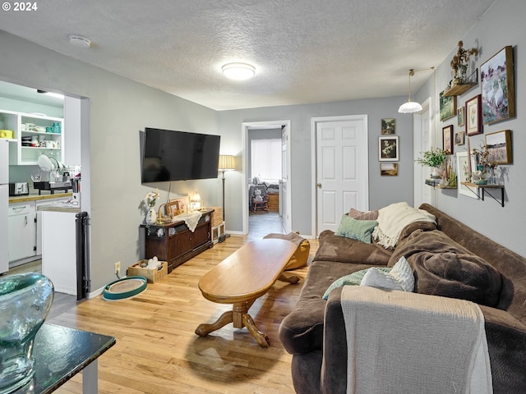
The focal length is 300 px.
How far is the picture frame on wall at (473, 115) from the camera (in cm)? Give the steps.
Opposite edges: (474, 96), (474, 135)
Physical size ≈ 29.7 cm
Size in pixels = 135 - 96 = 39 px
Distance = focal length × physical size / size in pixels = 300 × 29.7 / 39 = 228.5 cm
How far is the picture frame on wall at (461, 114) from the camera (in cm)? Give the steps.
Opposite edges: (460, 106), (460, 126)
Physical size ≈ 17.6 cm
Size in pixels = 126 - 106 = 20 px
Distance = focal length × physical size / size in pixels = 300 × 17.6 / 20 = 264.0 cm
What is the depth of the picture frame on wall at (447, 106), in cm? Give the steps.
Opposite edges: (442, 91), (442, 121)
Physical size ≈ 30.2 cm
Size in pixels = 121 - 91 = 30 px
Distance = focal length × physical size / size in pixels = 300 × 30.2 / 30 = 302.0 cm
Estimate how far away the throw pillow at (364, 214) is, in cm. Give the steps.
Opposite edges: (347, 213), (378, 215)
Physical size ≈ 38.6 cm
Size in pixels = √((378 - 347)² + (215 - 213)²) = 31 px
Distance = focal length × physical size / size in pixels = 300 × 38.6 / 31 = 373.5 cm
